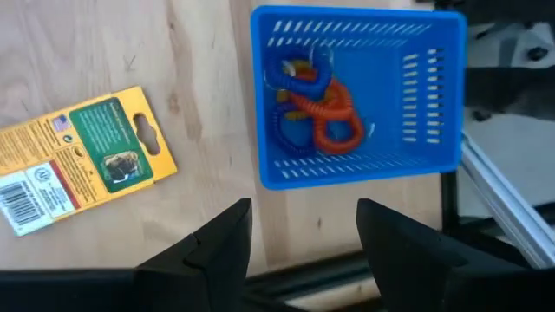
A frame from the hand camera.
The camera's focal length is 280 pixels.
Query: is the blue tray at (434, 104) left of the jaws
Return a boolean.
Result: false
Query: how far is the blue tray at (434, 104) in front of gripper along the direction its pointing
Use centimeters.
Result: Around 13.6 centimeters to go.
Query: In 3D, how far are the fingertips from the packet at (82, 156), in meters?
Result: Roughly 0.173 meters.
